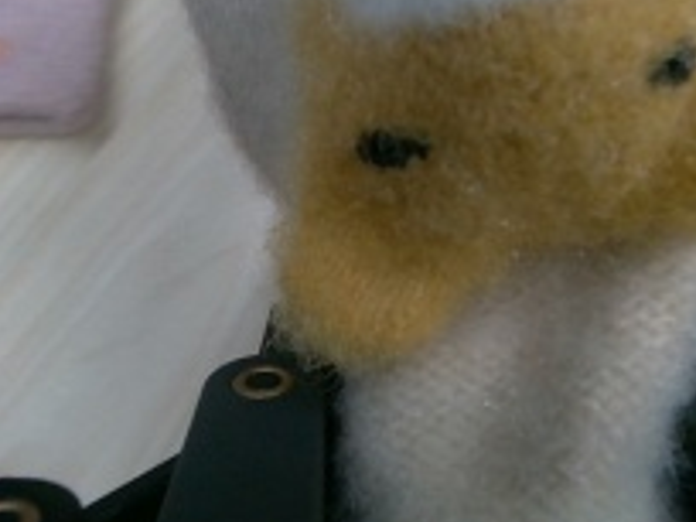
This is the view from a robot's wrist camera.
What's the range from the camera to point x=11, y=288, in m? Approximately 0.226 m.
What's the range from the camera to point x=179, y=349, in m? Approximately 0.221 m.
What's the range from the camera to point x=209, y=278, in m? Approximately 0.227 m.
What's the range from the camera to point x=503, y=394, in m? Approximately 0.072 m.
